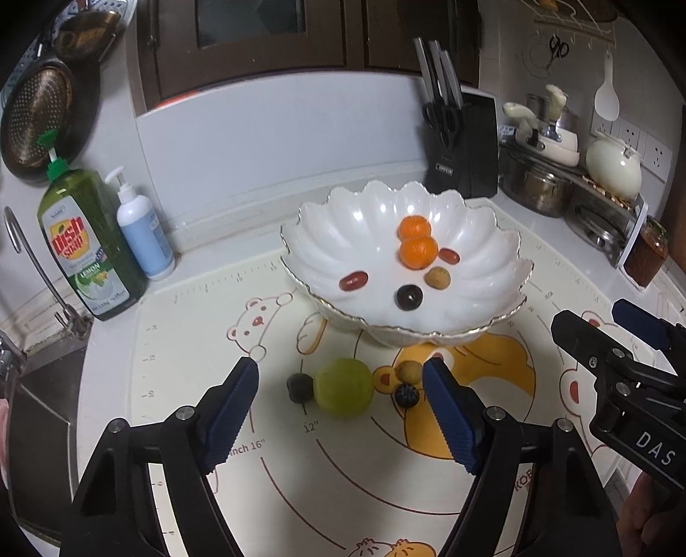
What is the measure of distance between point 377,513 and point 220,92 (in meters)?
0.52

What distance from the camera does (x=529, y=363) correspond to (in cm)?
22.3

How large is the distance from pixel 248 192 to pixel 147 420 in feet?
1.21

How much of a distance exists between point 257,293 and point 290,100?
0.999ft

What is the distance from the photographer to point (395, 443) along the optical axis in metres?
0.18

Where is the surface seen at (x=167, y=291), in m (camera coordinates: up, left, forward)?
(-0.001, 0.252, 0.328)

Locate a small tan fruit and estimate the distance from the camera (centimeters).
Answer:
(410, 371), 21.4 centimeters

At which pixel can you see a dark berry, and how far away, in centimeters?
(299,387), 20.4 centimeters

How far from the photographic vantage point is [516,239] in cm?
26.6

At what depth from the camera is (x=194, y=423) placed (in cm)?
6.7

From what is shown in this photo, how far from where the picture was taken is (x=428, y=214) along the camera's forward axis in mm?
369

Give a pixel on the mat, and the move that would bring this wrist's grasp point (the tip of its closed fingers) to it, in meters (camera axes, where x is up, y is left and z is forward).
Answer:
(193,343), offset (-0.025, 0.166, 0.132)

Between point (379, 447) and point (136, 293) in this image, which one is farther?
point (136, 293)

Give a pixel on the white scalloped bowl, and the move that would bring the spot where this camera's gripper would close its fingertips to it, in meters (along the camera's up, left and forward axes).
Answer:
(343, 223), offset (0.130, -0.006, 0.234)

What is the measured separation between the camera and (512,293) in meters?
0.23

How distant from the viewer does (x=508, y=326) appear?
0.853 ft

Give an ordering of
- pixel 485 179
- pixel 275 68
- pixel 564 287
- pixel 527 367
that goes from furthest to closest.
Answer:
pixel 485 179, pixel 275 68, pixel 564 287, pixel 527 367

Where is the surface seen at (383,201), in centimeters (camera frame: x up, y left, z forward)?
(13.5, -6.5, 37.7)

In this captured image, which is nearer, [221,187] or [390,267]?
[390,267]

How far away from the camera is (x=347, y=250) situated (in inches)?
13.90

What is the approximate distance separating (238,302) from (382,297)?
172mm
